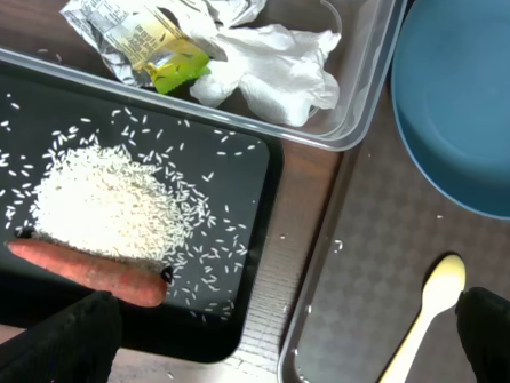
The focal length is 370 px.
Depth-wise, along the approach, the black tray at pixel (7, 293) lies in front of the fingers by 161 millimeters.
The TCP must translate sideways to align with the black tray at pixel (7, 293), by 232 millimeters to the left.
